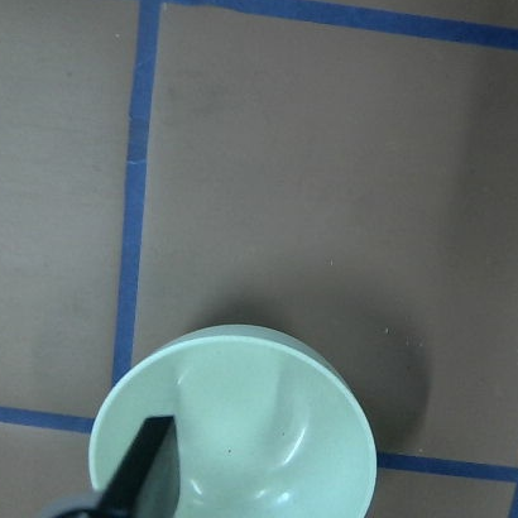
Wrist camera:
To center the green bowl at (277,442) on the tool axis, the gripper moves 2.9 centimeters to the left and 8.9 centimeters down.
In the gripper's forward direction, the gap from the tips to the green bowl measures 16.2 centimeters.
